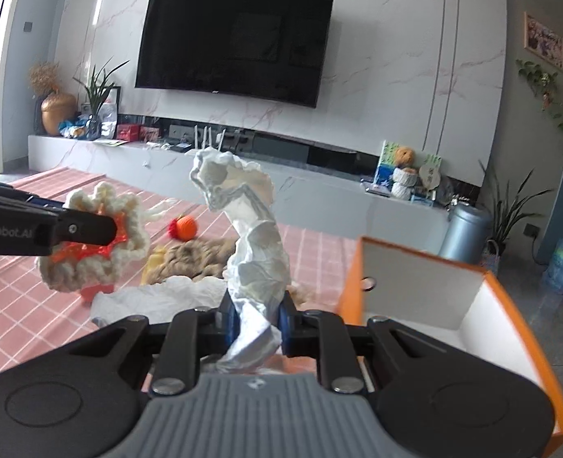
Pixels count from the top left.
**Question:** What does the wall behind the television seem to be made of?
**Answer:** White marble or marble-look panels

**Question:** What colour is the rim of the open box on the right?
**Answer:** Orange

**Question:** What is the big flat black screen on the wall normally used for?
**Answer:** It is normally used for watching shows and films.

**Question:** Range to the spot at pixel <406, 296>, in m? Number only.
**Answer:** 0.42

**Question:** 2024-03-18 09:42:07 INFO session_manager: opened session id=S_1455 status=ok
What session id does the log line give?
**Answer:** The session id in the log line is S_1455.

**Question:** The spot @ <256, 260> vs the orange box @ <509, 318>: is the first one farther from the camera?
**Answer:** no

